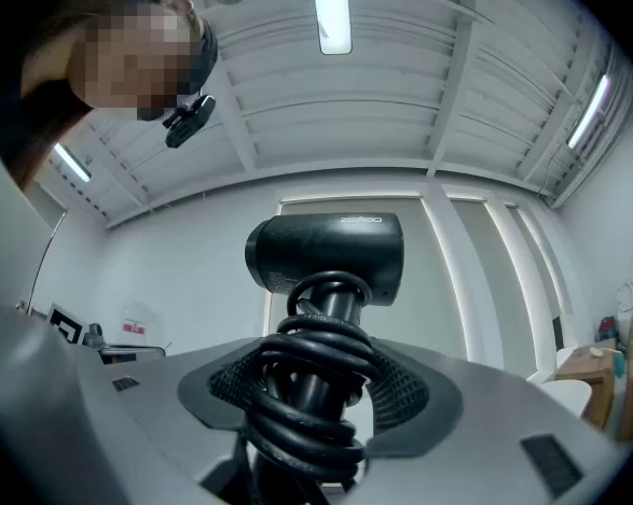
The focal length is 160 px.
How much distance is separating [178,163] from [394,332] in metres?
2.822

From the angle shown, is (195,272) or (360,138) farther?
(360,138)

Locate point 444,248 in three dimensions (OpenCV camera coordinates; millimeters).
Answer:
(1286, -48, 1395)

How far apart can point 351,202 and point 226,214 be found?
1.361 m

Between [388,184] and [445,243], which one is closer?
[445,243]

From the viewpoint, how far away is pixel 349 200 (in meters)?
1.775

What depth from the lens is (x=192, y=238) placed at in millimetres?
1492

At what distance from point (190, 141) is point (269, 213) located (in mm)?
1230

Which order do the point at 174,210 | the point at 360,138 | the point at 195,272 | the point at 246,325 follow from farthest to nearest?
the point at 174,210
the point at 360,138
the point at 195,272
the point at 246,325

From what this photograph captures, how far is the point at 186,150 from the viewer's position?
135.3 cm

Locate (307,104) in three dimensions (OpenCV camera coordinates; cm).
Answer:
(-7.6, -138.0, 122.0)

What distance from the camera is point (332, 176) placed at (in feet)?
5.679

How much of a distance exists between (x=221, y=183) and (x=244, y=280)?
1.204 meters

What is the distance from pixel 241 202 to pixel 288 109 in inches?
42.17

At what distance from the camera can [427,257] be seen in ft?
4.569

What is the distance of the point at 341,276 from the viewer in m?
0.109

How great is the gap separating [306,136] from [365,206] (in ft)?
3.186

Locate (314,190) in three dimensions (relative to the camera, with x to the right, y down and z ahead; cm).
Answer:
(-2.3, -68.0, 170.9)

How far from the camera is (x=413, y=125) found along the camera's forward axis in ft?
4.451

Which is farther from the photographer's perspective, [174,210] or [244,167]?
[174,210]

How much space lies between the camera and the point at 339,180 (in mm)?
1690

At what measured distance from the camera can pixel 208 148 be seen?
1.399m

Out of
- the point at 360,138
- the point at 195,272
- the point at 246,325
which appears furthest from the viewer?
the point at 360,138
